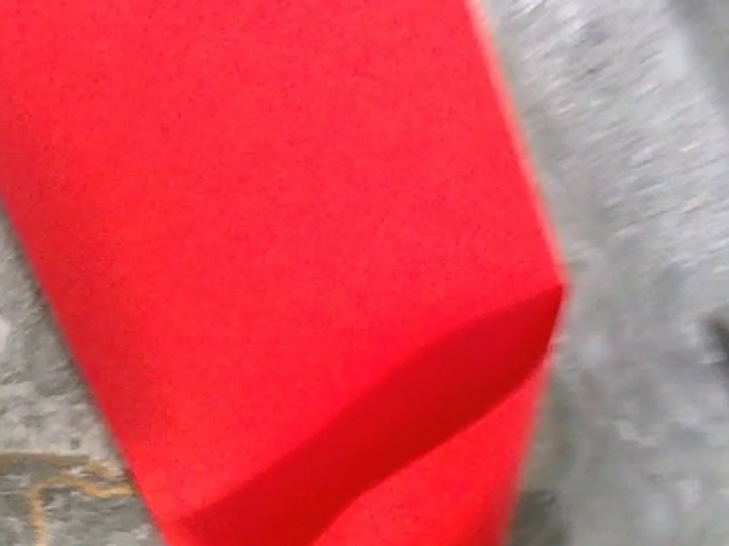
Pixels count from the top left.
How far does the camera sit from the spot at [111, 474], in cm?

Maybe 11.3 cm.

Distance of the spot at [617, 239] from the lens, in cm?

18.2 cm, roughly.

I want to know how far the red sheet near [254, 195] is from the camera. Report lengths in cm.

The depth is 12.7 cm.

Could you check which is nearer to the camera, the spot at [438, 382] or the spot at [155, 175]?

That would be the spot at [155, 175].

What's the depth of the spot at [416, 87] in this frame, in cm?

14.7 cm or so.

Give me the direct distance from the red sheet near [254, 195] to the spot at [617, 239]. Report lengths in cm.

The distance is about 9.2 cm.

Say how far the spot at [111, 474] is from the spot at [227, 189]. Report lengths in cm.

4.7 cm

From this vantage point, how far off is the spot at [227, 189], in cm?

12.4 cm, roughly.

